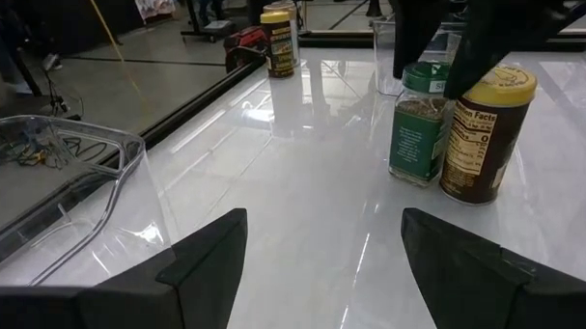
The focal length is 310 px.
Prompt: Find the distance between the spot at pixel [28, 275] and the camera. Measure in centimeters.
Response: 25.8 cm.

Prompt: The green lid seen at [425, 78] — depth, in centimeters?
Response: 24.3 cm.

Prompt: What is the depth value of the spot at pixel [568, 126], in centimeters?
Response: 35.5 cm.

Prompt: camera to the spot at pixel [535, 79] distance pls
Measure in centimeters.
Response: 21.7 cm.

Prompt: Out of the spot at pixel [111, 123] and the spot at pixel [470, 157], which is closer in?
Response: The spot at pixel [470, 157].

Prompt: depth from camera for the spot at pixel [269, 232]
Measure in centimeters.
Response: 27.1 cm.

